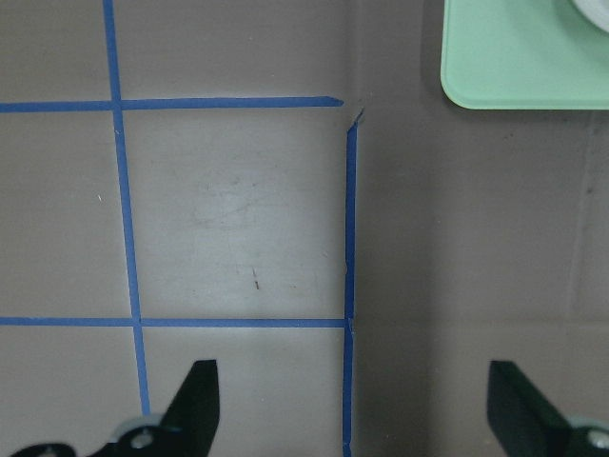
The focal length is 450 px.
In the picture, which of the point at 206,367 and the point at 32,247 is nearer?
the point at 206,367

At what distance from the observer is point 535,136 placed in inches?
17.61

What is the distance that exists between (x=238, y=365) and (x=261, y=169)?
226 millimetres

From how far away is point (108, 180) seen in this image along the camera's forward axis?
0.470 metres

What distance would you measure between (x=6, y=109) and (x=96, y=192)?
122 millimetres

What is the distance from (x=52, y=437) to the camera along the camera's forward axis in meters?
0.542

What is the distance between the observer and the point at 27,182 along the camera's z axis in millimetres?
474

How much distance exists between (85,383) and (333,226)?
0.348 m

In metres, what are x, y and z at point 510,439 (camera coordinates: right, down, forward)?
(0.055, 0.059, 0.123)

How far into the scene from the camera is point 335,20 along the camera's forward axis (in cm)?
43.0

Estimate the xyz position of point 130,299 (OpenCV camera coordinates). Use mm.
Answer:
(-204, 80, 498)

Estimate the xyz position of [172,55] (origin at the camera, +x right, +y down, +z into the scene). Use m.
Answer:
(-0.139, -0.171, 0.441)

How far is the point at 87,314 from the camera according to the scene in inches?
19.87

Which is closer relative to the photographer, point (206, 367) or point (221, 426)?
point (206, 367)

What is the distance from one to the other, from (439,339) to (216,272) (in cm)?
25.8

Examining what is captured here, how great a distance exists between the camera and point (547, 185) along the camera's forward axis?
0.457 meters

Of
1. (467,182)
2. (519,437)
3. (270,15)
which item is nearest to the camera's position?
(519,437)

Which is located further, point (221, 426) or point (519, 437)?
point (221, 426)

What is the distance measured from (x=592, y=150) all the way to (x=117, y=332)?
1.792ft

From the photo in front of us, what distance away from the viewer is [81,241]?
19.13 inches

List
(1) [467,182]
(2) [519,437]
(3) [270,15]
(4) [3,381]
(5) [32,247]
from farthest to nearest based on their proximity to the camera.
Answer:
(4) [3,381] → (5) [32,247] → (1) [467,182] → (3) [270,15] → (2) [519,437]

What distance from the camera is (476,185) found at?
1.507 ft

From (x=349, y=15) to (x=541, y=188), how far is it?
26.0cm
